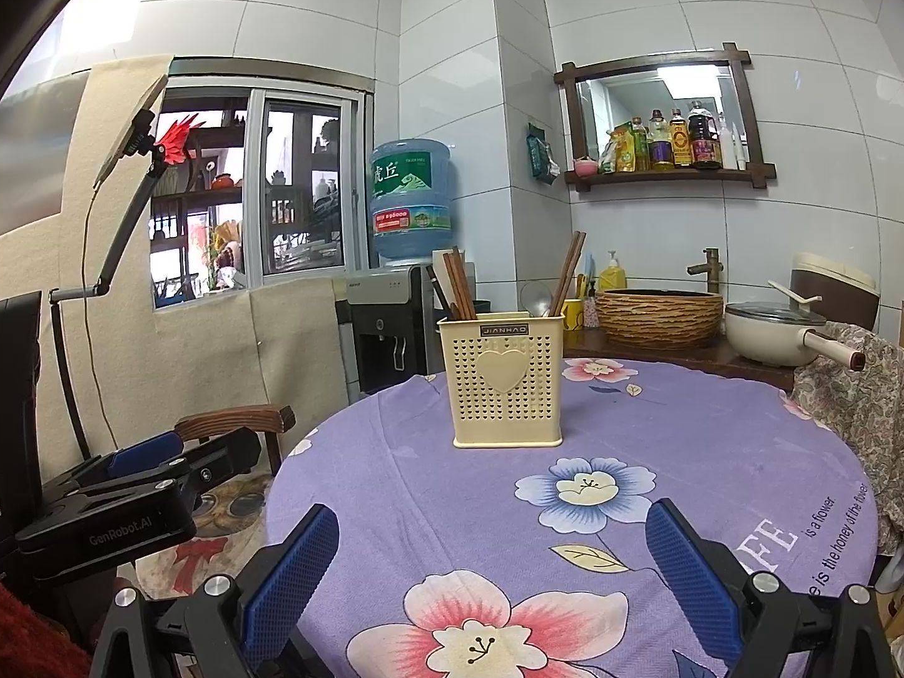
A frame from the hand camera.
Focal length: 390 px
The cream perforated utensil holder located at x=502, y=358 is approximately 12.9 centimetres in width.
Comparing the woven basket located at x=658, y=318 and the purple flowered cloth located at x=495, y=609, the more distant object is the woven basket.
